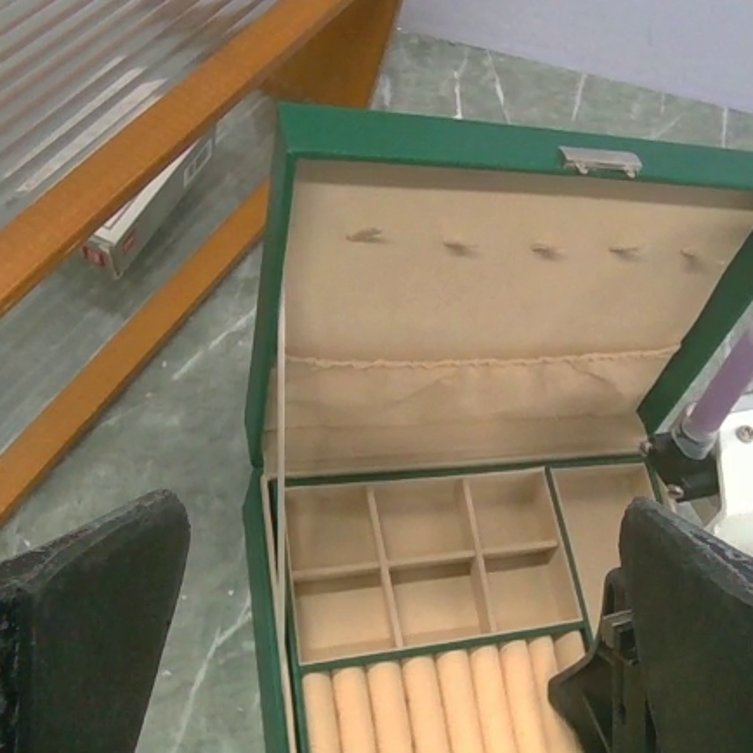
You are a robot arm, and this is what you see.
Input: If someone wants the gripper to touch the lid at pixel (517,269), which way, left or right, should they move it in the camera's view?
Output: Right.
Input: Would cropping away the right half of this picture keep the box at pixel (113,247) in view?
Output: Yes.
Input: Moving the lid away from the photo's centre by pushing: which side is the pusher on, right or left?
Output: Left.
